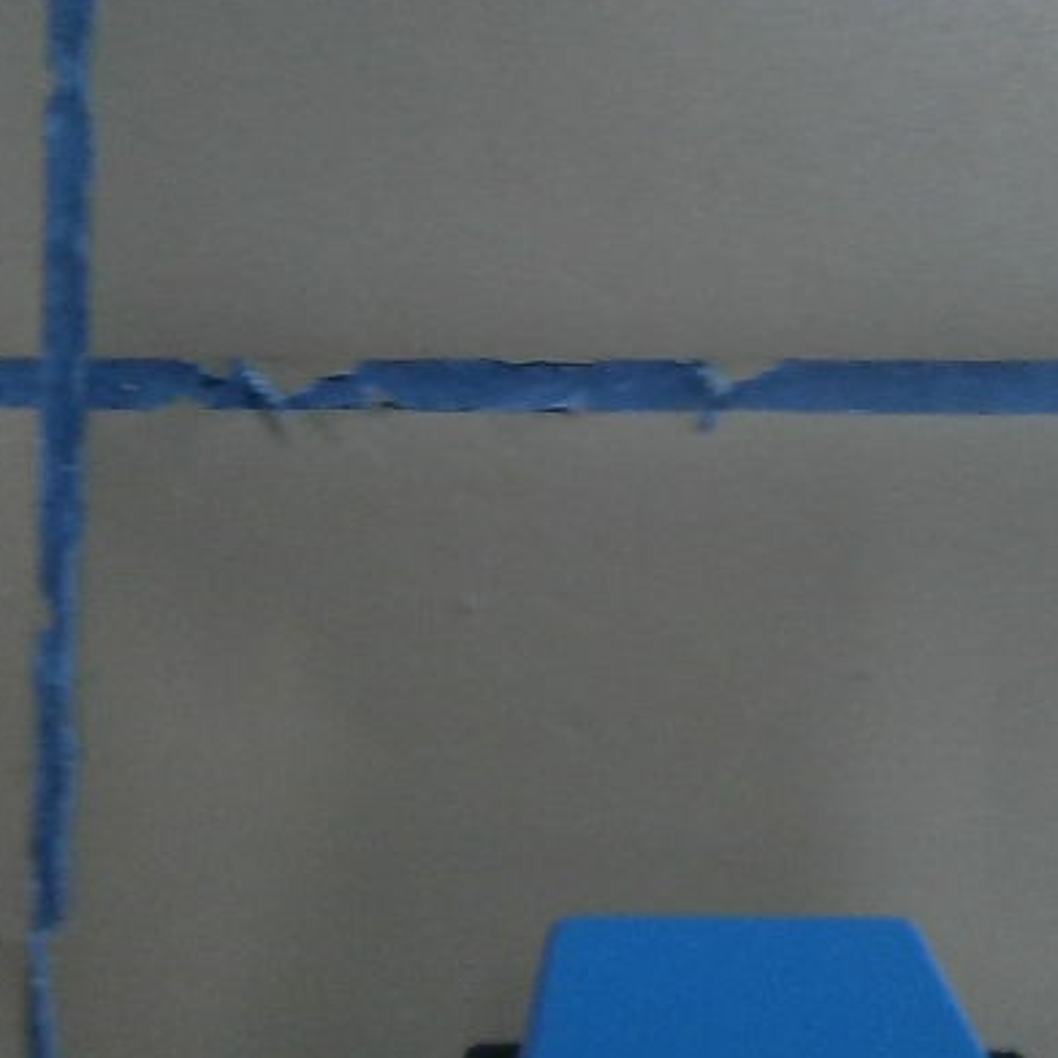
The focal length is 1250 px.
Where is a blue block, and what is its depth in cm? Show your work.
Location: (647, 1002)
Endpoints: (535, 1003), (956, 1003)
Apparent size = 956 - 535 = 421 px
Physical size ≈ 4.7 cm
Distance from the camera = focal length × physical size / apparent size = 1250 × 4.7 / 421 = 14.0 cm
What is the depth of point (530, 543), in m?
0.236
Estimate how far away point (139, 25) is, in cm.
24.7
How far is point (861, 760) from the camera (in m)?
0.229
